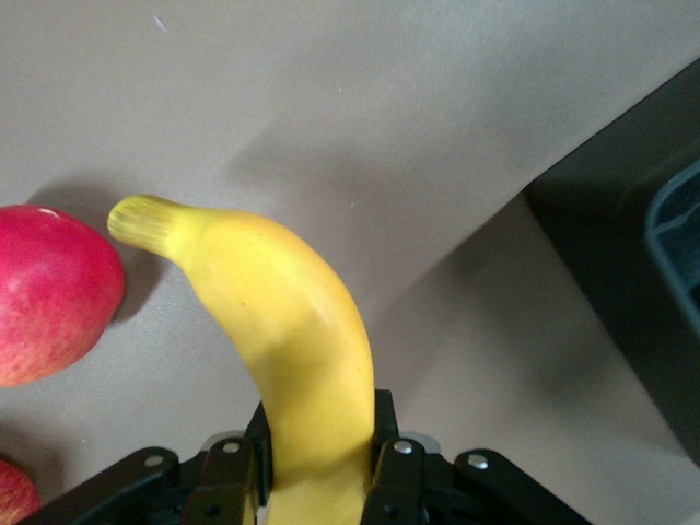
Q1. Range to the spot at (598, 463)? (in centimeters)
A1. 27.1 cm

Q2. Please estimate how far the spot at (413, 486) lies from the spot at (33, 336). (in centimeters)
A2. 15.8 cm

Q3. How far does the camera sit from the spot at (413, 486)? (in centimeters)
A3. 9.4 cm

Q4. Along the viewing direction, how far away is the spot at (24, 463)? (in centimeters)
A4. 24.7 cm

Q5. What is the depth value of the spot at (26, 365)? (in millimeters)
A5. 172 mm

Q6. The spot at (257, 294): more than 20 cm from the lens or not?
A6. no

